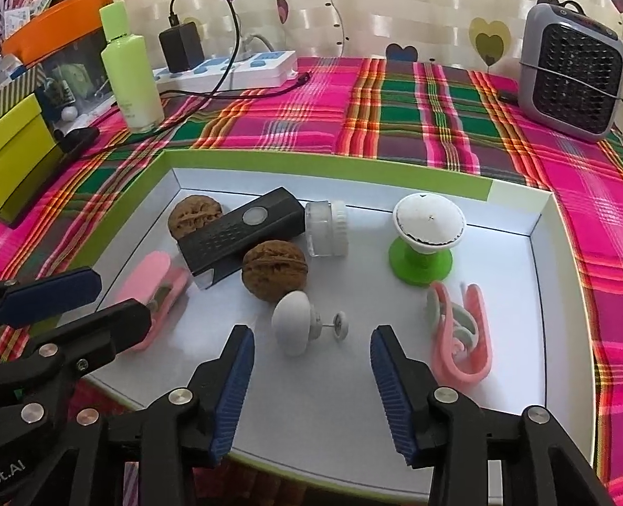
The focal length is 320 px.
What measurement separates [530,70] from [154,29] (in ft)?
1.872

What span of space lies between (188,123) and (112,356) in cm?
26.9

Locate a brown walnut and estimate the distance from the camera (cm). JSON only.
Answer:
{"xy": [275, 271], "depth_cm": 13.8}

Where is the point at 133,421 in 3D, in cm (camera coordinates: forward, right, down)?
(6.7, -4.7, 4.5)

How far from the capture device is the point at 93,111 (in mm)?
427

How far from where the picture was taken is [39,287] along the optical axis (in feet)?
0.339

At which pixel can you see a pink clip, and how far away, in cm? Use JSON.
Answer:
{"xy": [462, 339], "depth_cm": 11.6}

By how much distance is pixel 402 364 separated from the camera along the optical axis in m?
0.090

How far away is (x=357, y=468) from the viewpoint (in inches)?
4.00

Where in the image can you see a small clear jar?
(326, 228)

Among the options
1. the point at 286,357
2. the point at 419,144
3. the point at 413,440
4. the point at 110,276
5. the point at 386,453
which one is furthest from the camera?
the point at 419,144

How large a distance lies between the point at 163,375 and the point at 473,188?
0.180m

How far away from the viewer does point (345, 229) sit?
14.8cm

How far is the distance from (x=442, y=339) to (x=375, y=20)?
0.436 metres

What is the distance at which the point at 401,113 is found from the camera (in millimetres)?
267

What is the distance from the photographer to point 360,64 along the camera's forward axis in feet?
1.209

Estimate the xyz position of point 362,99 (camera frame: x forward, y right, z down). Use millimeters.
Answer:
(292, 51, -152)

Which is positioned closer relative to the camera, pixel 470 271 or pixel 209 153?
pixel 470 271

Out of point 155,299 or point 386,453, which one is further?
point 155,299

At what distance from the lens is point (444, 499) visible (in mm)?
44

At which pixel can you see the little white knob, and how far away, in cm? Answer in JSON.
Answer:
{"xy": [294, 324], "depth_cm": 12.2}
